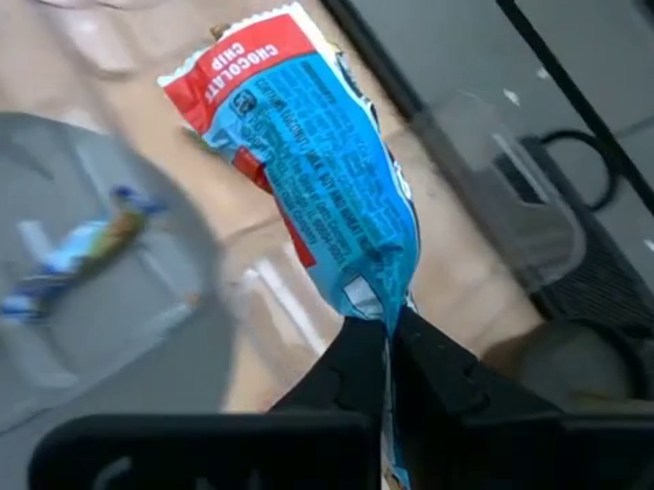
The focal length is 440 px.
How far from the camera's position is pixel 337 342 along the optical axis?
0.082 meters

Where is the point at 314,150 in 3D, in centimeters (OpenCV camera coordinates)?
(-0.3, -2.1, 9.6)

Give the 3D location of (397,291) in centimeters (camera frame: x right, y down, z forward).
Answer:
(1.5, 1.0, 9.5)

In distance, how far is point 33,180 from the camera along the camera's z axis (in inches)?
14.65

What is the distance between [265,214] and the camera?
40.5 cm

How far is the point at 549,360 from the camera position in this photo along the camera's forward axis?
0.320 metres

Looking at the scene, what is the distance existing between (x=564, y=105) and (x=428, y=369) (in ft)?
5.626

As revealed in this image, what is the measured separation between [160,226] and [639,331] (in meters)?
0.456

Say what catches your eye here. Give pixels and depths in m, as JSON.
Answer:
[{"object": "bright blue granola bar", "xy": [311, 164], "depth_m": 0.096}]

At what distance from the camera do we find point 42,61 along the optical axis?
0.396 metres

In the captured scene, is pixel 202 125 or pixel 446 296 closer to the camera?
pixel 202 125

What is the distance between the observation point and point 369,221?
9.4 centimetres

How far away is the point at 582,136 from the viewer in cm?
148.1

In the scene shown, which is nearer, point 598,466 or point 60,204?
point 598,466

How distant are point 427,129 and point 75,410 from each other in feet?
1.296

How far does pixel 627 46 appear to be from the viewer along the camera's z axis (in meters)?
1.610

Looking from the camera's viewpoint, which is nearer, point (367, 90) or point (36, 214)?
point (36, 214)

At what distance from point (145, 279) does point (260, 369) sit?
0.404ft
